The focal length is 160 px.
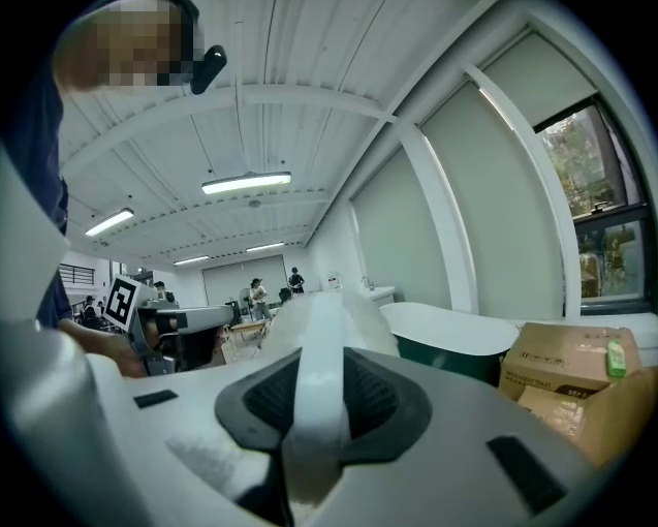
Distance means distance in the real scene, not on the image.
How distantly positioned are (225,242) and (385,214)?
4141mm

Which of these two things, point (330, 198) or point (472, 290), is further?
point (330, 198)

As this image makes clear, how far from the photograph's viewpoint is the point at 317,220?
13.383 feet

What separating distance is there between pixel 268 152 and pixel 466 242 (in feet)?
8.040

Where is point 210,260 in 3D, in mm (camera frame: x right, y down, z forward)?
(-3853, -104, 4366)

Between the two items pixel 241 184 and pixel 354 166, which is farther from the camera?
pixel 354 166

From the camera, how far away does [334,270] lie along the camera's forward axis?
3.953 meters

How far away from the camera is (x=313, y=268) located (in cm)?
513.2

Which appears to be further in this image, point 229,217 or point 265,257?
point 265,257

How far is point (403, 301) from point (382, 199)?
4.934 ft

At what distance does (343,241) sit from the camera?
126.59 inches

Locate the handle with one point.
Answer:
[318, 398]

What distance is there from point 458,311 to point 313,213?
3.680 metres

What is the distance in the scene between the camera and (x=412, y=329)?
1.486 m

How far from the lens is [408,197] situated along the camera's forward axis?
1720 mm

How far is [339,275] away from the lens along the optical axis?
366.9cm

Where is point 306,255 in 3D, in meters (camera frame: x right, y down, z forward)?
(-0.750, -0.255, 5.111)

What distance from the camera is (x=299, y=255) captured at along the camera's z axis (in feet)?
16.550
